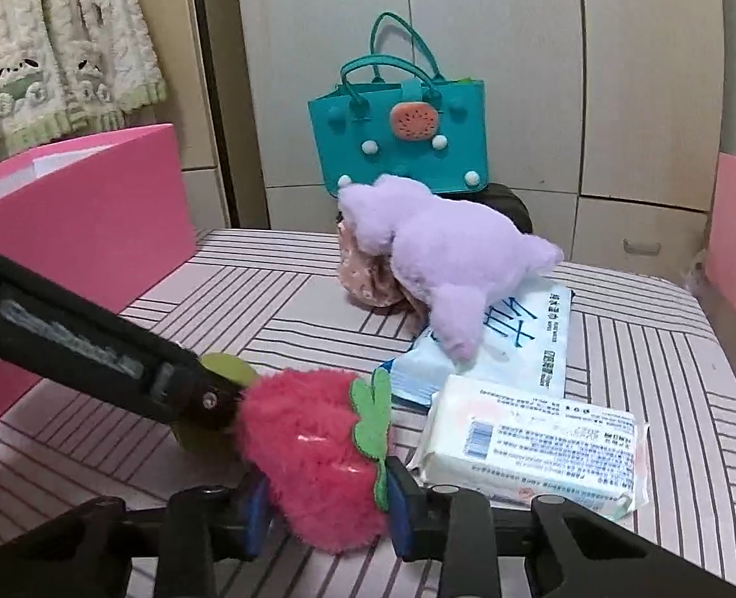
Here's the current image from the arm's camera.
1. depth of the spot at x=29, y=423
20.3 cm
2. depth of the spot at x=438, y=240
21.1 cm
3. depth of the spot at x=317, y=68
92.7 cm
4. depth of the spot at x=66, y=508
15.8 cm
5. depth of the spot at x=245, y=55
101.7 cm
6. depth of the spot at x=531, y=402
17.4 cm
